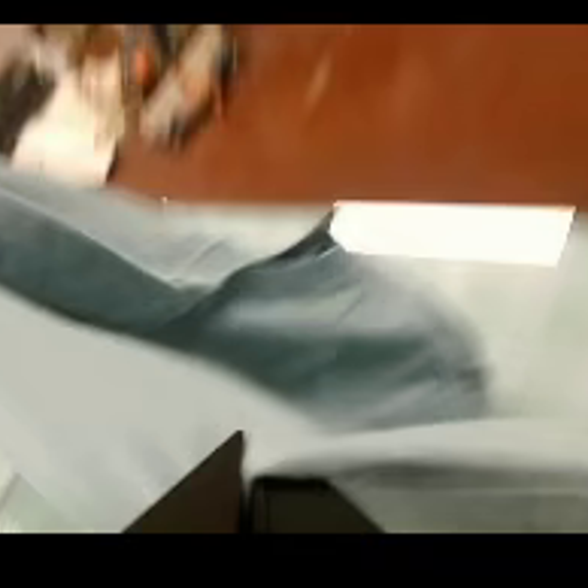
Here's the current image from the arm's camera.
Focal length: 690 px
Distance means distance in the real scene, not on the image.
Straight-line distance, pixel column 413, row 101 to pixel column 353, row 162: 0.090 m.
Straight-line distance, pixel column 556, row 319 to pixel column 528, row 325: 0.020 m.
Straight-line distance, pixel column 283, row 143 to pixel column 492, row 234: 0.344 m.
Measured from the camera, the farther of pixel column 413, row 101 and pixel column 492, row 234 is pixel column 413, row 101.
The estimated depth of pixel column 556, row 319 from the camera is 0.545 m.
